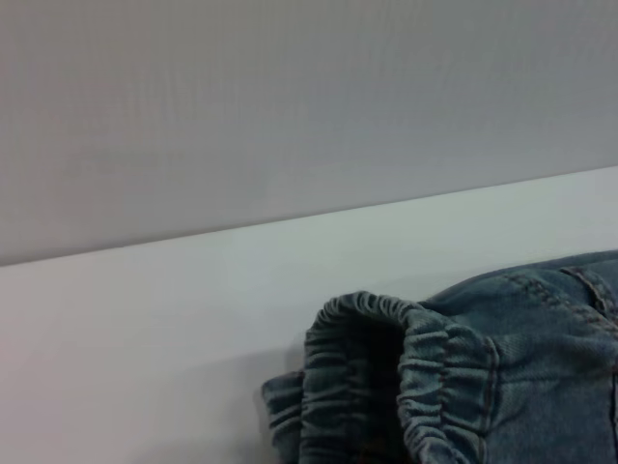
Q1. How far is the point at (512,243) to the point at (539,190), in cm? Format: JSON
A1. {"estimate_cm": 5.6}

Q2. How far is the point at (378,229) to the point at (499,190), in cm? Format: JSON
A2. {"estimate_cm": 9.3}

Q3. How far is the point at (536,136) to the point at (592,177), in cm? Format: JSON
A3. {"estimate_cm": 7.3}

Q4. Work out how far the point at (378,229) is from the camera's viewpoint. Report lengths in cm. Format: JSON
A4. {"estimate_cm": 35.6}

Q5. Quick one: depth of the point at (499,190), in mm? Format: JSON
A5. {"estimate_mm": 388}

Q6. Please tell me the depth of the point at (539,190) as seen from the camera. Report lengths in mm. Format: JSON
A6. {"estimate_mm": 391}

